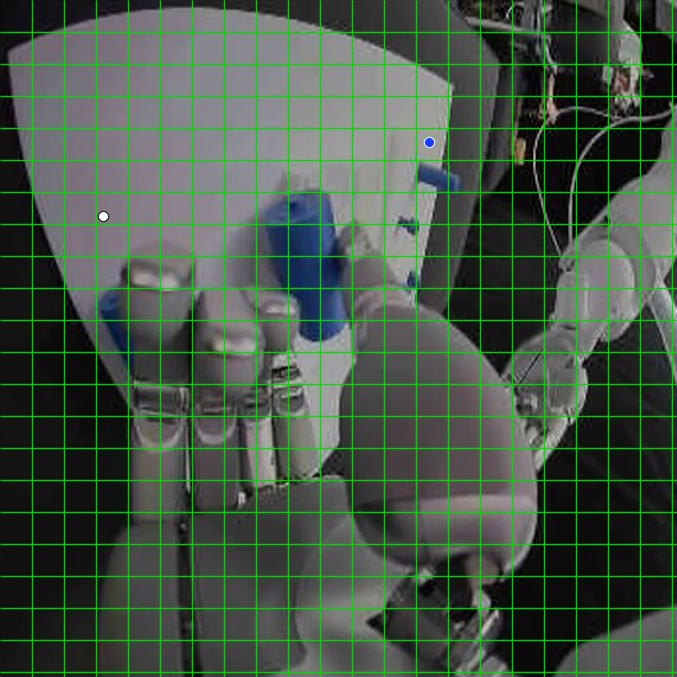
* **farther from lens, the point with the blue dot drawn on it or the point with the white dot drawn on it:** The point with the blue dot drawn on it
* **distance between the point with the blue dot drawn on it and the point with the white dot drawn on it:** 30.1 cm
